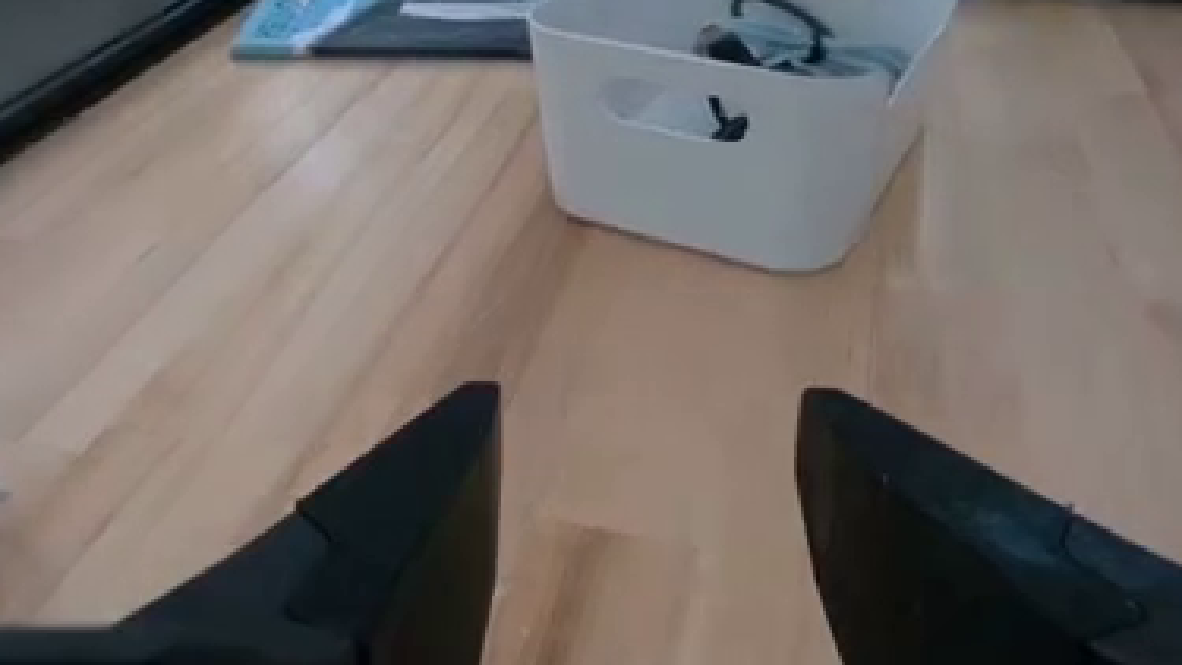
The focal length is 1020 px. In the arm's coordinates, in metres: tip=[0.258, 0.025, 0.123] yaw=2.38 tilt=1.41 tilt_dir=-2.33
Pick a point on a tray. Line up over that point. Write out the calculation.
Tray: pixel (732, 86)
Where the gripper would land: below the picture
Gap right in the picture ≈ 0.044 m
Gap up in the picture ≈ 0.254 m
Picture right, in the arm's axes = (cos(yaw), sin(yaw)) = (cos(2.38), sin(2.38)) = (-0.724, 0.690)
Picture up, in the arm's axes = (-sin(yaw), cos(yaw)) = (-0.690, -0.724)
Move = gap right * picture right + gap up * picture up = 0.044 * (-0.724, 0.690) + 0.254 * (-0.690, -0.724) = (-0.207, -0.154) m
Goal = tip + move = (0.258, 0.025) + (-0.207, -0.154) = (0.051, -0.129) m
Length of the move = sqrt((-0.207)^2 + (-0.154)^2) = 0.258 m
Lined up to begin with (within 0.02 m)? 0.258 >= 0.02, so no
